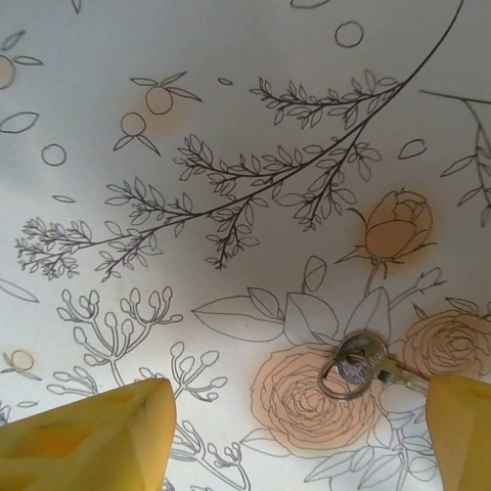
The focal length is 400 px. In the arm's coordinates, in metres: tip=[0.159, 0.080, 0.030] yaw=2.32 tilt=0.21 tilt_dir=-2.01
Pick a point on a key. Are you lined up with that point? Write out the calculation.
Key: at (360, 366)
Going straight down, the gripper lands at: (306, 350)
Offset right in the picture ≈ 0.016 m
Offset up in the picture ≈ -0.005 m
Picture right, in the arm's axes = (cos(yaw), sin(yaw)) = (cos(2.32), sin(2.32)) = (-0.681, 0.732)
Picture up, in the arm's axes = (-sin(yaw), cos(yaw)) = (-0.732, -0.681)
Move = offset right · picture right + offset up · picture up = 0.016 · (-0.681, 0.732) + (-0.005) · (-0.732, -0.681) = (-0.007, 0.015) m
Goal = tip + move = (0.159, 0.080) + (-0.007, 0.015) = (0.152, 0.095) m
Distance to move = √((-0.007)² + 0.015²) = 0.017 m
Lined up (within 0.02 m)? 0.017 < 0.02, so yes
